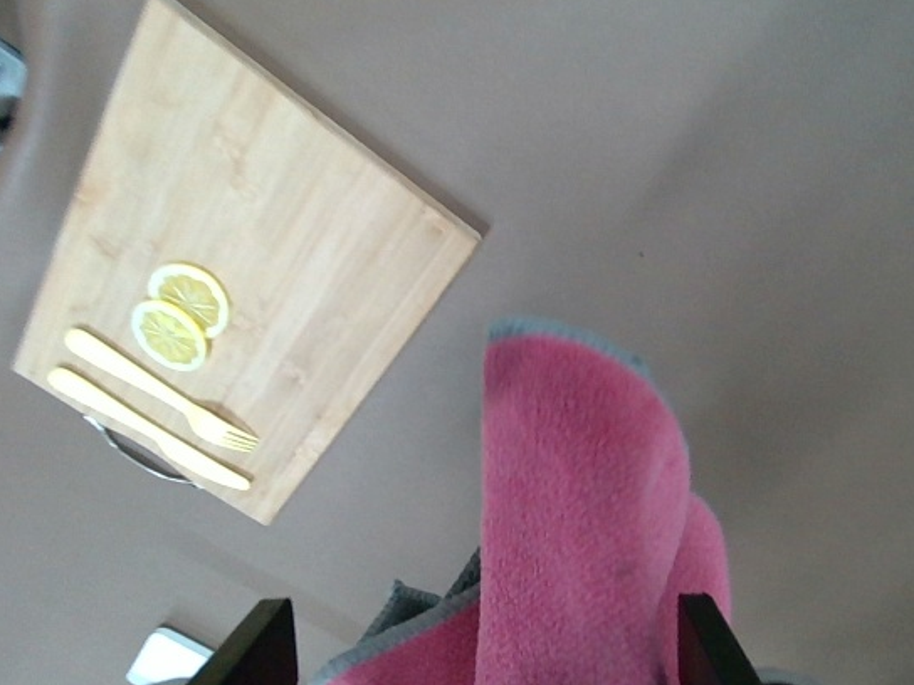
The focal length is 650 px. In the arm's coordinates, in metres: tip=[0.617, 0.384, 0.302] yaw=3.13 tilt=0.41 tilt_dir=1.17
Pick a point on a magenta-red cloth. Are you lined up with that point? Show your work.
Magenta-red cloth: pixel (545, 667)
Spot straight below the gripper: (488, 603)
Error right in the picture ≈ 0.017 m
Error up in the picture ≈ -0.001 m
Picture right, in the arm's axes = (cos(yaw), sin(yaw)) = (cos(3.13), sin(3.13)) = (-1.000, 0.012)
Picture up, in the arm's axes = (-sin(yaw), cos(yaw)) = (-0.012, -1.000)
Move = error right · picture right + error up · picture up = 0.017 · (-1.000, 0.012) + (-0.001) · (-0.012, -1.000) = (-0.017, 0.001) m
New position = tip + move = (0.617, 0.384) + (-0.017, 0.001) = (0.600, 0.385) m
Distance to move = √((-0.017)² + 0.001²) = 0.017 m
Lined up (within 0.02 m)? 0.017 < 0.02, so yes
